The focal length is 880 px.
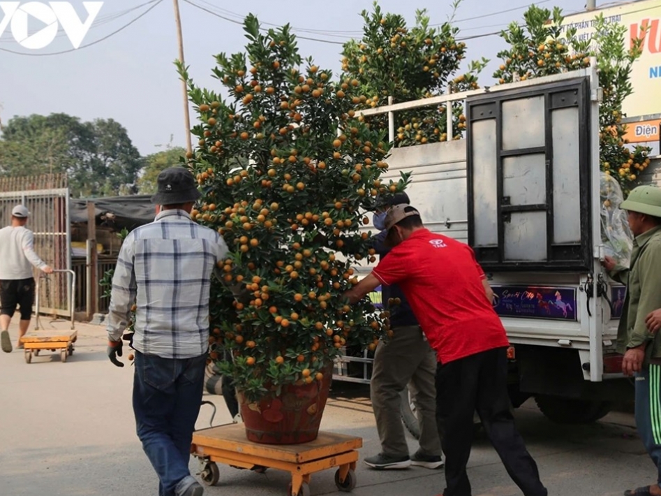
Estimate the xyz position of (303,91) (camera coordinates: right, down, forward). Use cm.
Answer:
(-17, -99, 557)

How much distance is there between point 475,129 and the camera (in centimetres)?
654

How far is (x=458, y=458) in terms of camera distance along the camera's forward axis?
509 centimetres

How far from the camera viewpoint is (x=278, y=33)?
5601 mm

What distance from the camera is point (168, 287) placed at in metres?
4.78

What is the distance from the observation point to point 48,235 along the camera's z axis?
15.7m

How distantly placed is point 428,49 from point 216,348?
502 centimetres

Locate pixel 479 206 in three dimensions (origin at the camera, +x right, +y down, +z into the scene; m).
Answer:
(1.12, -0.31, 6.53)

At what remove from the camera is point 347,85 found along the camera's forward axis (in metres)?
5.75

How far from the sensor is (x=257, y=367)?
5.17 metres

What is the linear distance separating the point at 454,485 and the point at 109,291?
93.5 inches

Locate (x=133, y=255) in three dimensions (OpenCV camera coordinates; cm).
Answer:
(-107, 4, 480)

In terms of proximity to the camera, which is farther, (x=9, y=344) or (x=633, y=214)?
(x=9, y=344)

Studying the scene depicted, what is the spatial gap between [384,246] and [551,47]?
159 inches

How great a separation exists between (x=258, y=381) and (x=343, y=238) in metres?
1.09

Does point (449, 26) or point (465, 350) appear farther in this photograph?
point (449, 26)

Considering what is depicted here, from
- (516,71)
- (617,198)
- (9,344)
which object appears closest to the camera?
(617,198)

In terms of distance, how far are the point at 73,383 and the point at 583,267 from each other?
241 inches

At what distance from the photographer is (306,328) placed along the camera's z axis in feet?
16.8

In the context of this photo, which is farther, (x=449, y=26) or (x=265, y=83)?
(x=449, y=26)

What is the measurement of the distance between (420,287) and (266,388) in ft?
3.57

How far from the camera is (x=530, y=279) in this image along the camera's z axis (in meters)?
6.27

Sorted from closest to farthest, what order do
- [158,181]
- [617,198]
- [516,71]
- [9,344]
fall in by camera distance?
[158,181] < [617,198] < [516,71] < [9,344]
